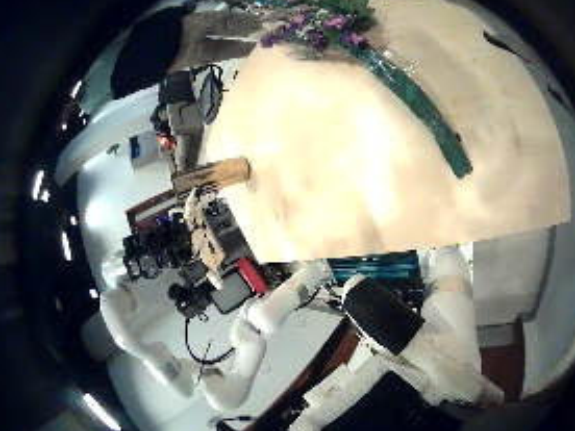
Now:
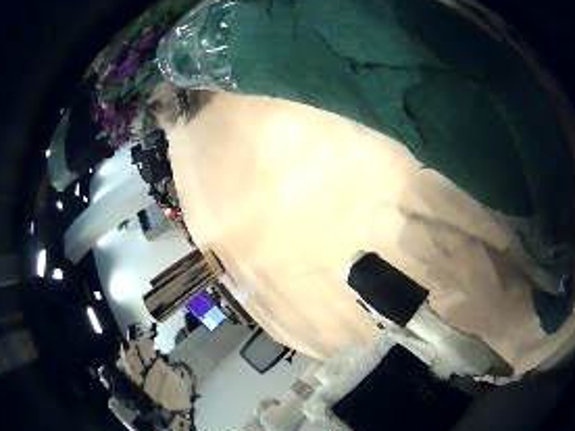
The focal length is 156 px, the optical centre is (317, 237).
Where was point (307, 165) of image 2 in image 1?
[380, 108]
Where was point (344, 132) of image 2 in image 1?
[395, 104]
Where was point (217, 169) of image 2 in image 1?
[320, 94]
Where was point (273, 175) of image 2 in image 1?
[363, 107]
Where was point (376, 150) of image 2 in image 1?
[402, 112]
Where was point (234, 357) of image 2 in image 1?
hidden
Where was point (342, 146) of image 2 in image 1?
[393, 108]
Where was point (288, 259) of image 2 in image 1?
[348, 145]
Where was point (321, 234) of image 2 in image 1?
[375, 132]
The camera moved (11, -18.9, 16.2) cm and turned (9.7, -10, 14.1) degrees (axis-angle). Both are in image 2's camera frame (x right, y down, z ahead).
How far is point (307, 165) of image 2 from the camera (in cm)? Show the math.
In image 1: (380, 108)
Lens distortion: too large to triangulate
Estimated depth ≈ 9.3 cm
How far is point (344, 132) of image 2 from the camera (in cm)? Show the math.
In image 1: (395, 104)
Lens distortion: too large to triangulate
Estimated depth ≈ 6.9 cm
